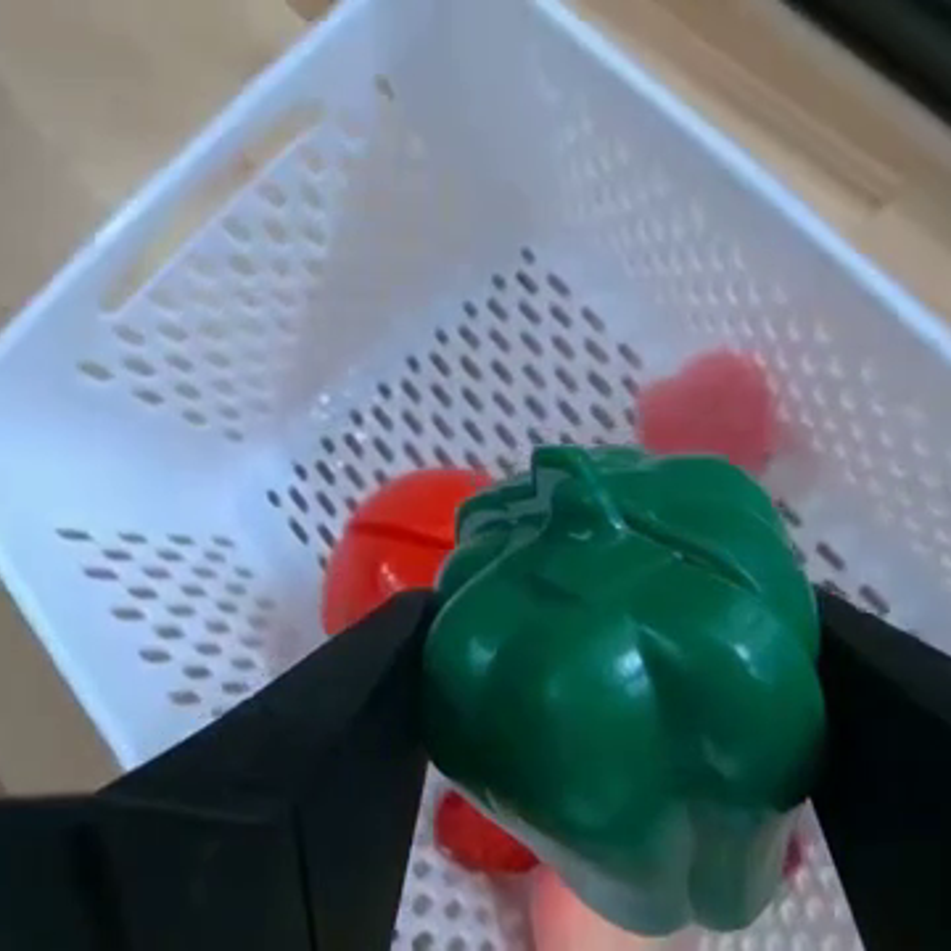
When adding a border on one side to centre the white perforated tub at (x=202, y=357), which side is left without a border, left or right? Right.
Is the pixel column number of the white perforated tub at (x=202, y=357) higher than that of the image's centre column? No.
